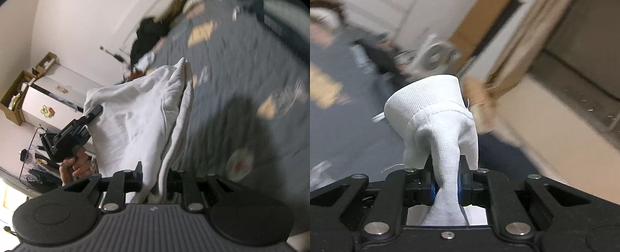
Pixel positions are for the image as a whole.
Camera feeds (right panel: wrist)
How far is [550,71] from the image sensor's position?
177.6 cm

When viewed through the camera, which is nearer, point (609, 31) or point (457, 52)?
point (609, 31)

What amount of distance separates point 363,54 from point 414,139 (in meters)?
1.233

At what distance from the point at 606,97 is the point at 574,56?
40.9cm

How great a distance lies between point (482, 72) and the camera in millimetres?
2006

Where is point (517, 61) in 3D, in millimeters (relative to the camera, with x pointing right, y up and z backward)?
(381, 453, -1671)

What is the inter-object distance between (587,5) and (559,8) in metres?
0.340

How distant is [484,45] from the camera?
6.650 feet

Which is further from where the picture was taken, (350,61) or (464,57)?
(464,57)

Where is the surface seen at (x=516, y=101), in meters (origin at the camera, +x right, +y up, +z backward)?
(0.389, 0.181, -1.798)

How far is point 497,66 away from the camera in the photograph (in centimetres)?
175.4

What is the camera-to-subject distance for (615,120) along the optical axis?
1.464 metres

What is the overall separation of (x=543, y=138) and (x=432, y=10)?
1.409 metres

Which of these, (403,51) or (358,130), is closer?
(358,130)

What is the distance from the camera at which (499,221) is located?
2.74 inches

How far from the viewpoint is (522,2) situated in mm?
1851

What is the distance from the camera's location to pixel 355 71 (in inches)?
39.90

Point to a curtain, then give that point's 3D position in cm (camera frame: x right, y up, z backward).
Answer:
(550, 12), at (64.6, 81.6, -156.0)
